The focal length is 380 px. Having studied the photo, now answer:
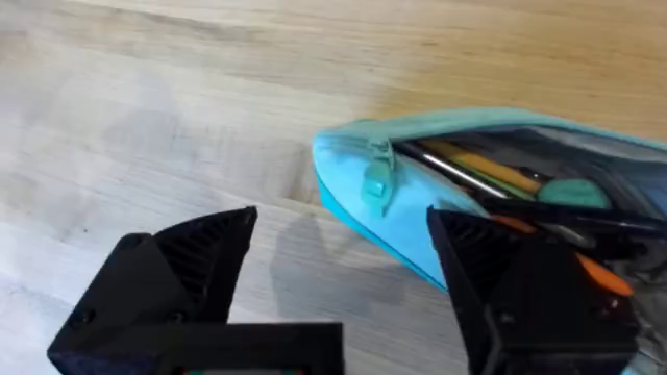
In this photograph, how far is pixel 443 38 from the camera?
0.300 m

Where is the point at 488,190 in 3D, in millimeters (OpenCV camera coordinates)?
(93, 5, 237)

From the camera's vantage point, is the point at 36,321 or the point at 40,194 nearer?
the point at 36,321

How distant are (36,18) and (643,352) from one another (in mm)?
584

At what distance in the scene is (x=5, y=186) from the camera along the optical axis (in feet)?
1.217

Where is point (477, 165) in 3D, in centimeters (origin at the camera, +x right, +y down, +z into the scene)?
(9.2, -1.1, 25.1)

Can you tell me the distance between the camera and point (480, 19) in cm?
29.6

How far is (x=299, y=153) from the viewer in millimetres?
309

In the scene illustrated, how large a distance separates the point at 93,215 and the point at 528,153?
1.177 feet

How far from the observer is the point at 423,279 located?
0.894ft

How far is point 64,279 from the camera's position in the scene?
0.337 m

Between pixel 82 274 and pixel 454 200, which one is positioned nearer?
pixel 454 200

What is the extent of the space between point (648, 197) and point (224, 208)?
282 millimetres

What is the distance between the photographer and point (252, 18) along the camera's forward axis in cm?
34.1

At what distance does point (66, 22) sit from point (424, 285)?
0.431 m

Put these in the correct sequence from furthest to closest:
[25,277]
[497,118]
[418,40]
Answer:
[25,277]
[418,40]
[497,118]

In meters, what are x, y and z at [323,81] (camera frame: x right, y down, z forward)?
(-0.012, -0.083, 0.316)

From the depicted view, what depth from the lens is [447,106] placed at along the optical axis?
0.951ft

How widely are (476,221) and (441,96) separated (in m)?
0.156

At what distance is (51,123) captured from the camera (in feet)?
1.218

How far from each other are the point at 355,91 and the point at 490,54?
10.6 cm

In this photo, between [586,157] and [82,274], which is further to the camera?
[82,274]

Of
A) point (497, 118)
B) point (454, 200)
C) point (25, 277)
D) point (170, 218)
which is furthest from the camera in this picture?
point (25, 277)
